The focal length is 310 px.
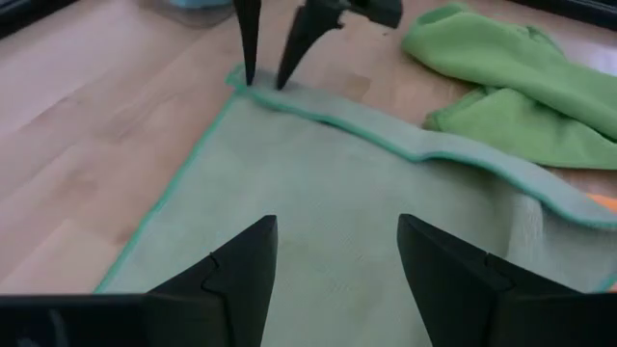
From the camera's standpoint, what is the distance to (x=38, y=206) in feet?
0.692

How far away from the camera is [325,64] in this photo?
1.089ft

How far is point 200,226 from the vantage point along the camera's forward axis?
0.214 meters

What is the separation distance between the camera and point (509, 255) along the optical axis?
211mm

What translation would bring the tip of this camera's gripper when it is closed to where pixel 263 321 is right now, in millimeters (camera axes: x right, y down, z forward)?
(-23, 22, -22)

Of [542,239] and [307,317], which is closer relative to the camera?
[307,317]

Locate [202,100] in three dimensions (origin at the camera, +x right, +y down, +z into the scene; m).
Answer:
(-0.099, -0.069, 0.284)

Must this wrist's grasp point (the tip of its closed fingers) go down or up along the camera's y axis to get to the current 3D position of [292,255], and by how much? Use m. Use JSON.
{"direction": "down", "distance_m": 0.034}

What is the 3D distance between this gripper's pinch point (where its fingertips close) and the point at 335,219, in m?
0.117

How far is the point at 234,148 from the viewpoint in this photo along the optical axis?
0.255m

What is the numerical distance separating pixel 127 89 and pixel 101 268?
6.66 inches

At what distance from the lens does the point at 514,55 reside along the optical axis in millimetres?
329

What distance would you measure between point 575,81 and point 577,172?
0.114 m

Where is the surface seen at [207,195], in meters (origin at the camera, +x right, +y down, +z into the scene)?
(-0.076, 0.014, 0.228)

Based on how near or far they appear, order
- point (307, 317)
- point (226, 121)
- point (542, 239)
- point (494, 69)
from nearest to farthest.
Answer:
point (307, 317) → point (542, 239) → point (226, 121) → point (494, 69)

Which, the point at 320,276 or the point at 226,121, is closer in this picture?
the point at 320,276

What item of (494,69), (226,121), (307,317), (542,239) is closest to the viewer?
(307,317)

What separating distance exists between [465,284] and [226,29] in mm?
364

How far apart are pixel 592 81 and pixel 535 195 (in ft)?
0.676

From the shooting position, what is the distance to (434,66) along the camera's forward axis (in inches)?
13.12

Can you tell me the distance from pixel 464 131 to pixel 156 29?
33.5cm

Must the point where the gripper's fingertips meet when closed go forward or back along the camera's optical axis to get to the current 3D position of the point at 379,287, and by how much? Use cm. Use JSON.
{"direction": "forward", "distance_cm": 9.1}

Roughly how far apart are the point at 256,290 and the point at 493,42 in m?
0.368

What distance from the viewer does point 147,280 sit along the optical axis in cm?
19.0

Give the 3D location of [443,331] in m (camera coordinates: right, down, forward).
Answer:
(0.033, 0.039, 0.078)

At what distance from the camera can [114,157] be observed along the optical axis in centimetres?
24.0
